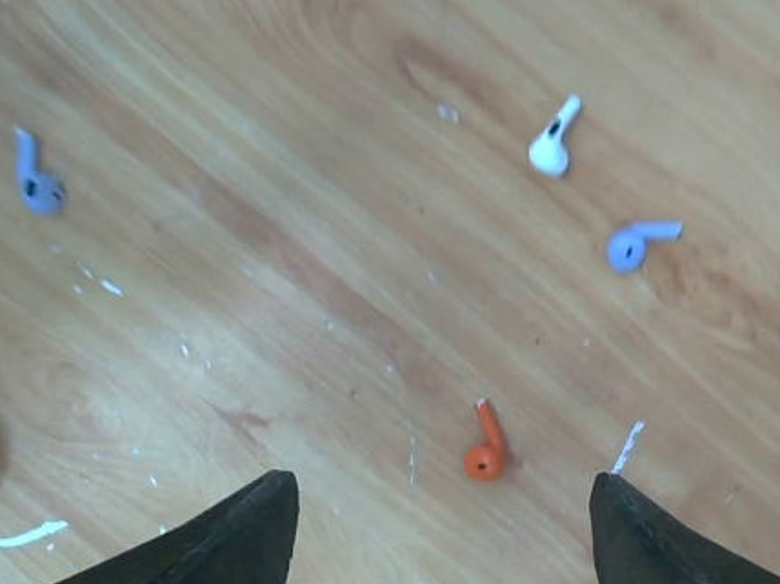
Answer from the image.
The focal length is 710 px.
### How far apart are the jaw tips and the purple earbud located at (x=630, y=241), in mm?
171mm

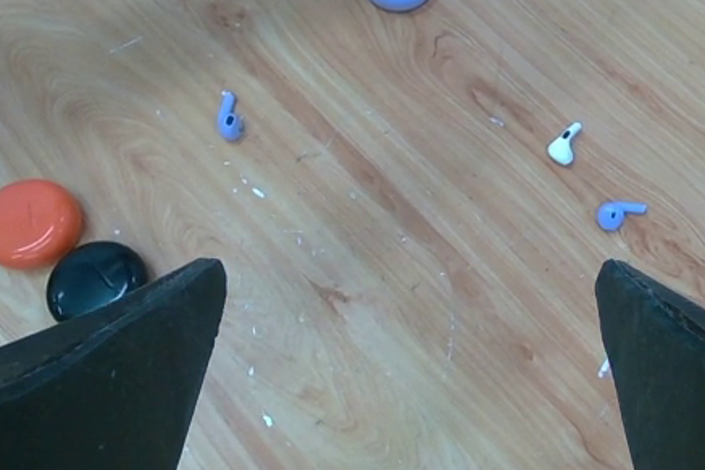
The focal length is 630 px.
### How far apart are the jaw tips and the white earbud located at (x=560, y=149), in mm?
256mm

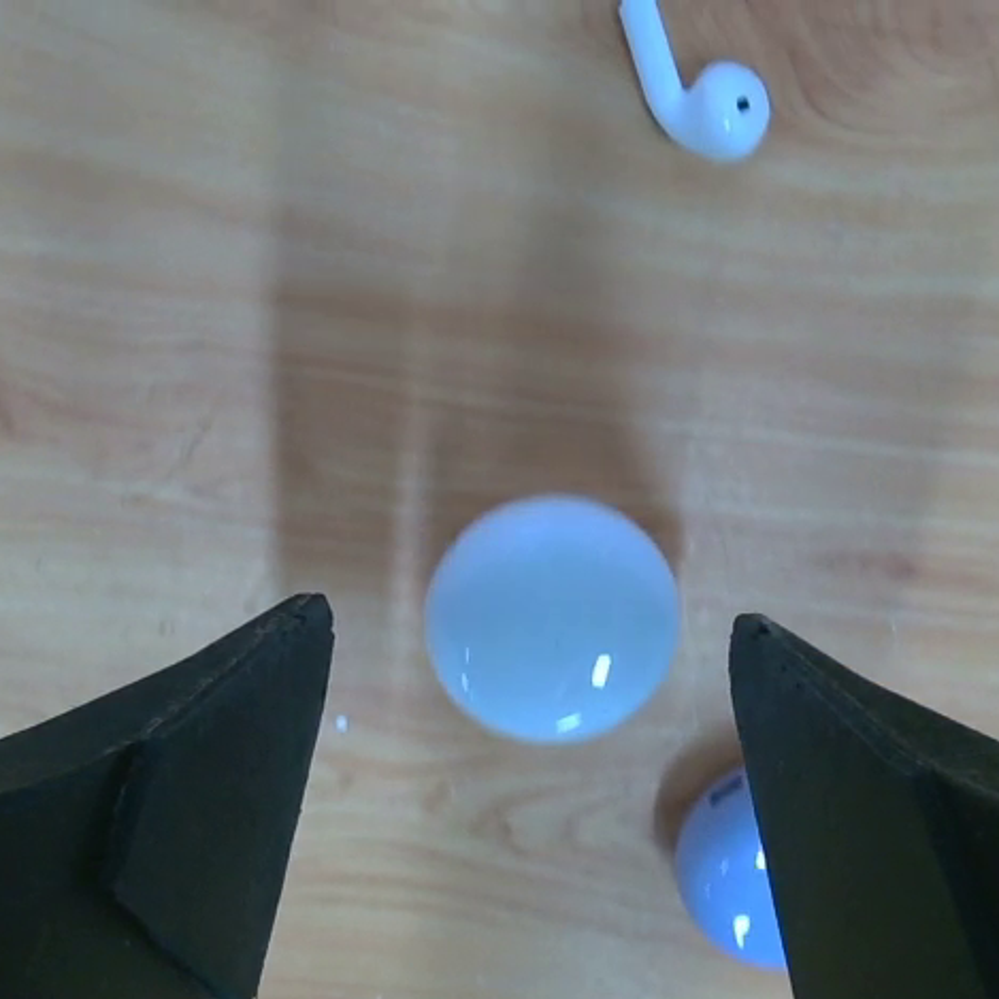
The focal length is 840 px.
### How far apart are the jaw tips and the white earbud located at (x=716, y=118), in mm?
95mm

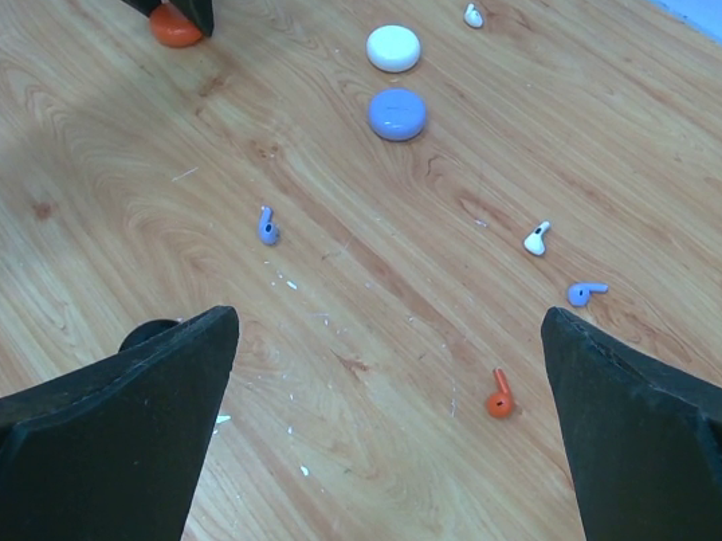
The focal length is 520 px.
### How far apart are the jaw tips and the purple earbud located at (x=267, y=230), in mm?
260mm

